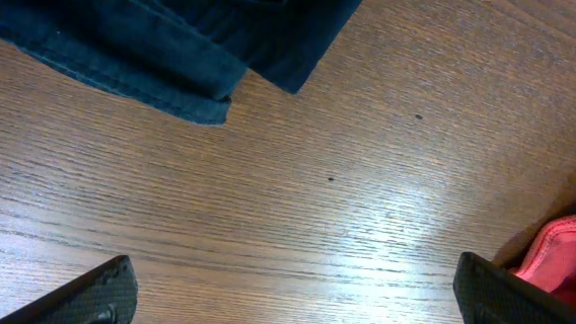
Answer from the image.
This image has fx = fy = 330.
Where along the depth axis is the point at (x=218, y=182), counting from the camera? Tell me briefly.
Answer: 160 mm from the camera.
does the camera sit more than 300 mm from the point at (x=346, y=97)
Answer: No.
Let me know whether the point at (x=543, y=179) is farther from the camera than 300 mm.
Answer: No.
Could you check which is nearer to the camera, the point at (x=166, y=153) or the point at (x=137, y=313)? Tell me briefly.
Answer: The point at (x=166, y=153) is nearer the lens.
